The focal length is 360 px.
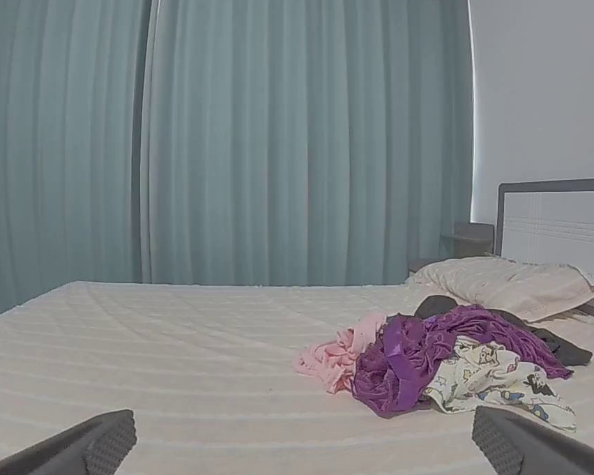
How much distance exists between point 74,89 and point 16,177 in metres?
0.602

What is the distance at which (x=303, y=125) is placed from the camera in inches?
70.30

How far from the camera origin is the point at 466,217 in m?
1.929

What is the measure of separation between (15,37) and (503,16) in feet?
8.797

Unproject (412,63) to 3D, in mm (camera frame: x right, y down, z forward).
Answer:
(627, -951, 1798)

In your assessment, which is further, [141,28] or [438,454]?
[141,28]

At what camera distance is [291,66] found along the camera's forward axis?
1748 mm

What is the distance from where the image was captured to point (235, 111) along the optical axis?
5.764 ft

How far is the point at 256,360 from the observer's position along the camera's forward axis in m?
0.789

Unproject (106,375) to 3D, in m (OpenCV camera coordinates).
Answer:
(-0.399, 0.288, 0.674)

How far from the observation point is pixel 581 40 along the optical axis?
100.4 centimetres

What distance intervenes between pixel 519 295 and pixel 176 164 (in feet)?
5.256

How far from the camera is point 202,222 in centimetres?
180.5

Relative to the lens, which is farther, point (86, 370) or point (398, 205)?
point (398, 205)

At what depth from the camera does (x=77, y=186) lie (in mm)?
1748

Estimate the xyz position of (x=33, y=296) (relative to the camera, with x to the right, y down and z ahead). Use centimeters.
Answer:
(-152.0, 34.3, 179.2)

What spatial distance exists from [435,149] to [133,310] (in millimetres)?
1667

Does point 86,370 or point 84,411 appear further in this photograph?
point 86,370

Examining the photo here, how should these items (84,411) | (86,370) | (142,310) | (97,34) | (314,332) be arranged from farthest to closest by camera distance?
(97,34) → (142,310) → (314,332) → (86,370) → (84,411)

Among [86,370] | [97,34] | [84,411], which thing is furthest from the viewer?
[97,34]

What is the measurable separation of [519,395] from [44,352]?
102.9 centimetres

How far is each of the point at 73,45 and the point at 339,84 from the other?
148.4 cm

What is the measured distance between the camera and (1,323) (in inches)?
35.49
